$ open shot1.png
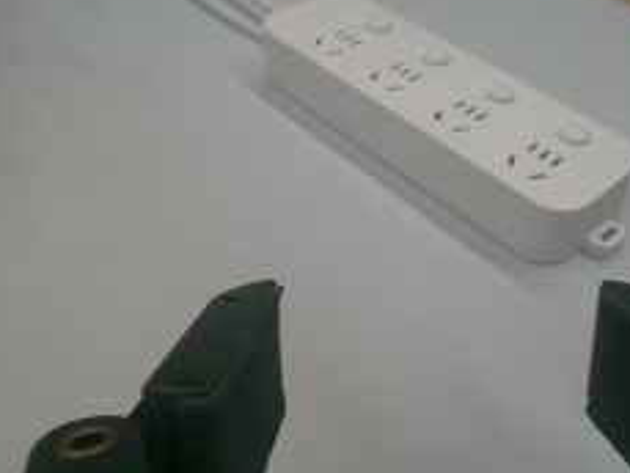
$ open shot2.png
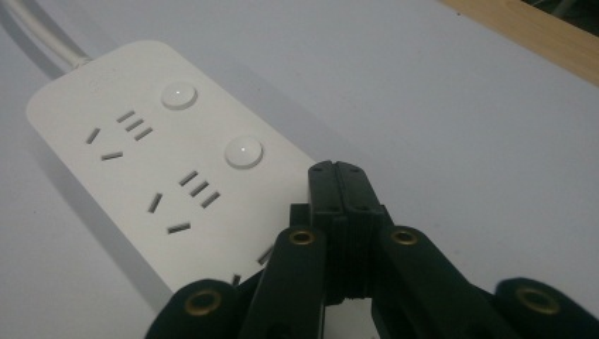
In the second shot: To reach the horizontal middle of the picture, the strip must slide right.
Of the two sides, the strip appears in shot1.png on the right.
